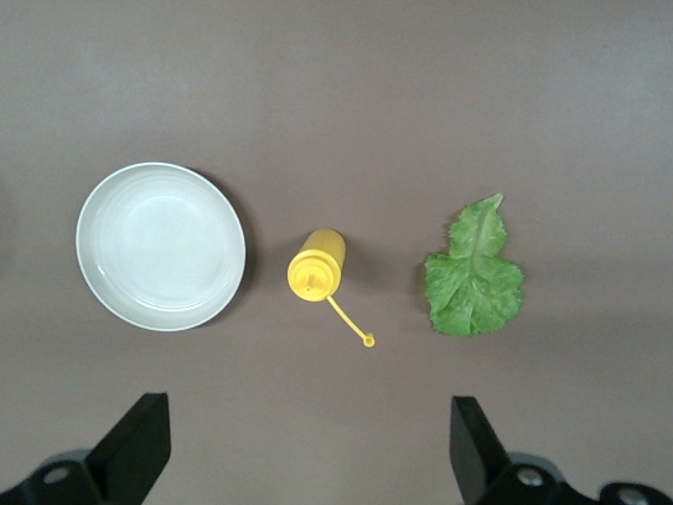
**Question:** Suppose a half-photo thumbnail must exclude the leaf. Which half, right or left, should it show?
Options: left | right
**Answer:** left

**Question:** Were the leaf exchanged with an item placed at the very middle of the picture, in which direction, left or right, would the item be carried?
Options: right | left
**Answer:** right

